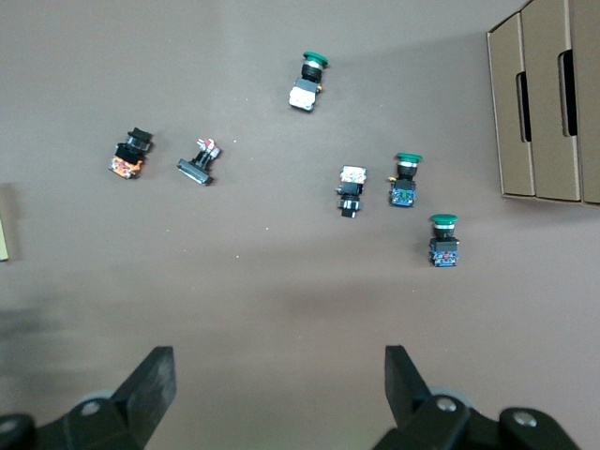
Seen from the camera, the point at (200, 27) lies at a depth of fifty-four centimetres.
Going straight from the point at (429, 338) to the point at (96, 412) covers fifty-seven centimetres.
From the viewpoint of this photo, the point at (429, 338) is fifty-nine centimetres away.
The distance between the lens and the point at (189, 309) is sixty centimetres.
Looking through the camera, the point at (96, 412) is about ten centimetres away.
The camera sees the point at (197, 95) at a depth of fifty-five centimetres.
